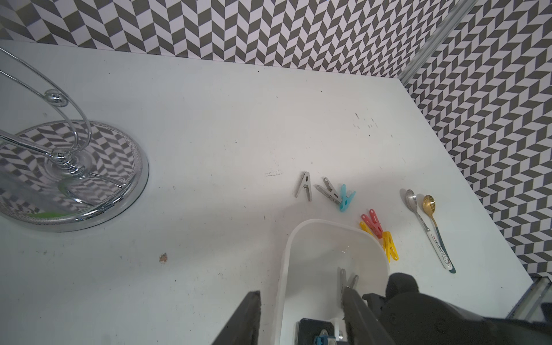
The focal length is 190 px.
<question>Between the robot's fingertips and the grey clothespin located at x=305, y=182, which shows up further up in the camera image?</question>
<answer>the grey clothespin located at x=305, y=182</answer>
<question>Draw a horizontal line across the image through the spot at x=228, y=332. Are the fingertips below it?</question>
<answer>no</answer>
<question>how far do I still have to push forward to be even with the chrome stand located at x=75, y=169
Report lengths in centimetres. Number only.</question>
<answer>16.6</answer>
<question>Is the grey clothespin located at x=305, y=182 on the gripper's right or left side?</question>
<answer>right</answer>
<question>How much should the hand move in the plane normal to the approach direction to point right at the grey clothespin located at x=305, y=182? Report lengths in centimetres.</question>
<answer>right: 2.8, then down: 8.2</answer>
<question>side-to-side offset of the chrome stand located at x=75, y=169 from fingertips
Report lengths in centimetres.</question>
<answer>left: 27.6</answer>
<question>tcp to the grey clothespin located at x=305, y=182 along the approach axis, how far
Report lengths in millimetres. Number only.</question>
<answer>281</answer>
